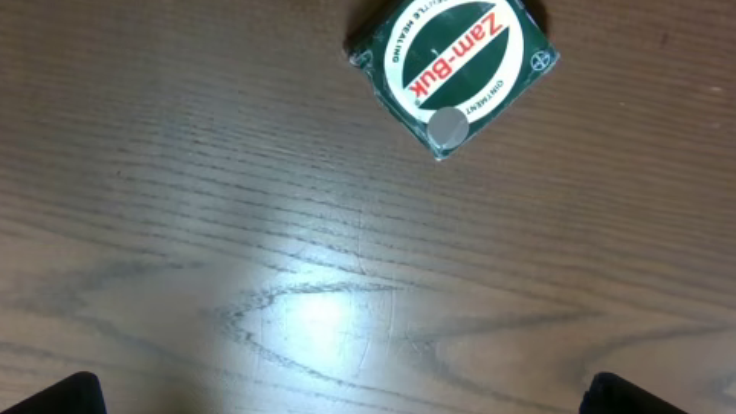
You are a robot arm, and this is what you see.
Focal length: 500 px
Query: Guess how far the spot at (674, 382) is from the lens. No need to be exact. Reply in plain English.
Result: In camera coordinates, the spot at (674, 382) has a depth of 0.31 metres.
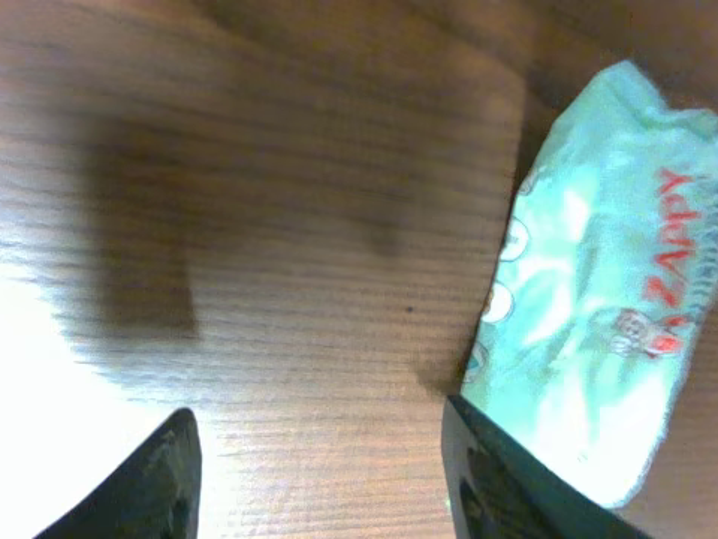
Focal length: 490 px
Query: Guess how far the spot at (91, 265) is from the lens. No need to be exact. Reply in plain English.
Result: In camera coordinates, the spot at (91, 265) has a depth of 0.10 metres.
